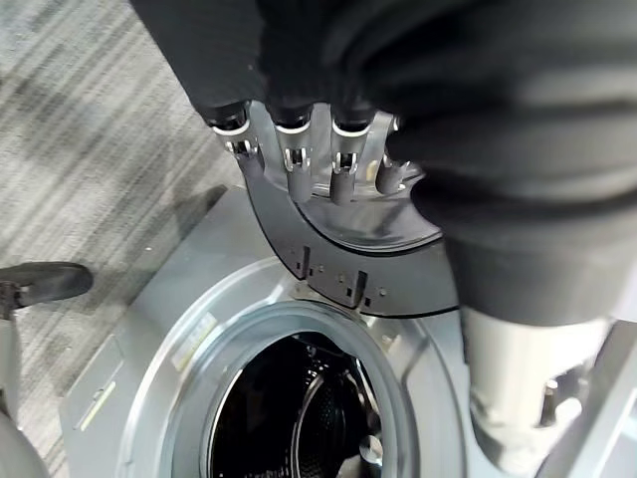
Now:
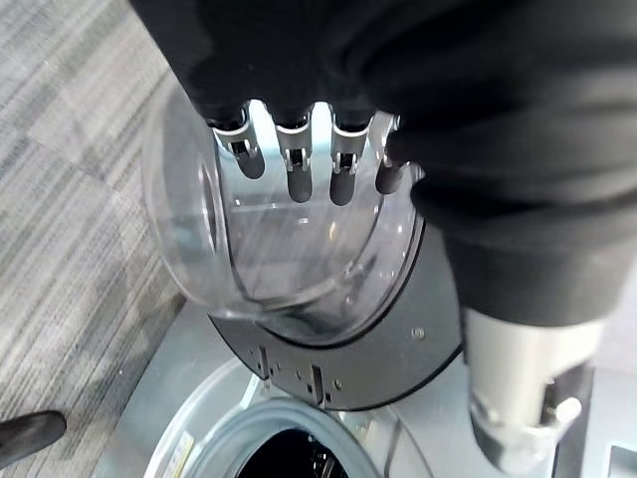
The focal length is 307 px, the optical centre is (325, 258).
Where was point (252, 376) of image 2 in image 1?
[283, 277]
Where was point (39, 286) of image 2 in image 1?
[85, 141]
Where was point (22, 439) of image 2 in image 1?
[52, 283]
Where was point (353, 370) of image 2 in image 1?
[404, 281]
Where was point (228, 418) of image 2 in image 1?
[253, 308]
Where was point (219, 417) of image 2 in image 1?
[244, 306]
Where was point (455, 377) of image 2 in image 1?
hidden
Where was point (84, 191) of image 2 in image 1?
[143, 52]
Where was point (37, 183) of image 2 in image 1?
[99, 30]
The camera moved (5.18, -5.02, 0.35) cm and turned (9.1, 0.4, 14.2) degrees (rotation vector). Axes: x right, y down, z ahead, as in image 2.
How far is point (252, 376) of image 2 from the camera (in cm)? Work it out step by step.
In image 1: (283, 277)
Lens distortion: small
With the camera's turn undone = (283, 277) rotated by (-9.1, -0.4, -14.2) degrees = (292, 337)
Shift in x = 292 − 252 = 40 px
Pixels from centre = 292 − 325 = -33 px
Depth = (focal length × move right − pixels from centre × move ahead) ÷ shift = (307 × 5.18 − (-33) × 0.35) ÷ 40 = (1590.26 − (-11.55)) ÷ 40 = 1601.81 ÷ 40 = 40.0 cm
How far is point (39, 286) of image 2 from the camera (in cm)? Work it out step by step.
In image 1: (85, 141)
Lens distortion: small
With the camera's turn undone = (85, 141) rotated by (-9.1, -0.4, -14.2) degrees = (74, 253)
Shift in x = 74 − 39 = 35 px
Pixels from centre = 74 − 325 = -251 px
Depth = (focal length × move right − pixels from centre × move ahead) ÷ shift = (307 × 5.18 − (-251) × 0.35) ÷ 35 = (1590.26 − (-87.85)) ÷ 35 = 1678.11 ÷ 35 = 47.9 cm
